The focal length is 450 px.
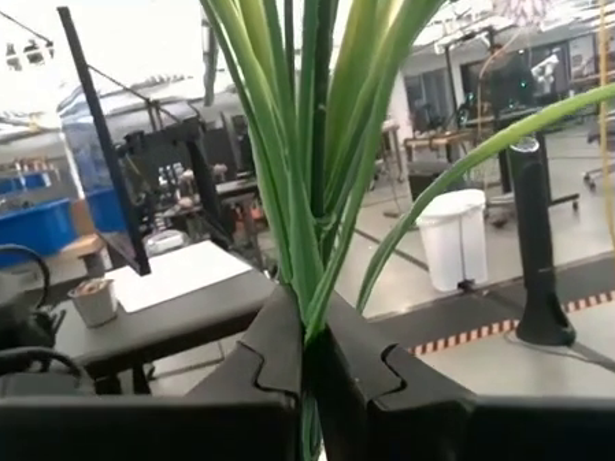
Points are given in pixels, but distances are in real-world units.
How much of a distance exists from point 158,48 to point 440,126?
2.94 m

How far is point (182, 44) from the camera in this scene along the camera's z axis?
398.4 cm

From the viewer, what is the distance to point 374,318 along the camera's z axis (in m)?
2.94

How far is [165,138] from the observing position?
1108 mm

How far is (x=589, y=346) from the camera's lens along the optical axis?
2204 mm

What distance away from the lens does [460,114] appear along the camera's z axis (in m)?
4.57

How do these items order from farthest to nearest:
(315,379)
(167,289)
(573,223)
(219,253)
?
(573,223), (219,253), (167,289), (315,379)

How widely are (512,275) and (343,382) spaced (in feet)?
11.05

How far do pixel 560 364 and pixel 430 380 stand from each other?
2.41 m

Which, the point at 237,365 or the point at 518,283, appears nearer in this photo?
the point at 237,365

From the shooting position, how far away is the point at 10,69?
3816mm

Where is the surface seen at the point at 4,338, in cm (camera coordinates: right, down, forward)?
(-21.0, 7.5, 28.7)

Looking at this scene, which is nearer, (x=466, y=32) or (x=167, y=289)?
(x=167, y=289)

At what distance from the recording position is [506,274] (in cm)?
315.6

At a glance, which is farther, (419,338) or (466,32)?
(466,32)

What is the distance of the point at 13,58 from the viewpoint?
381.6cm

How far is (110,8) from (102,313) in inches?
148.74

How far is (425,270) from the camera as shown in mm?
3560

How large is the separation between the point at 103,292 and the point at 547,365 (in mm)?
2023

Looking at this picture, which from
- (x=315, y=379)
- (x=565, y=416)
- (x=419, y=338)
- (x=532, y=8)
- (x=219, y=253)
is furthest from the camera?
(x=532, y=8)

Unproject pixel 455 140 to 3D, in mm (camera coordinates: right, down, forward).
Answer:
(1481, -916, 4642)

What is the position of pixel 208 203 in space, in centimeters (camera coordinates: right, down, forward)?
(-29.1, -8.1, 128.2)

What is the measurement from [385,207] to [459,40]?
185.1 cm
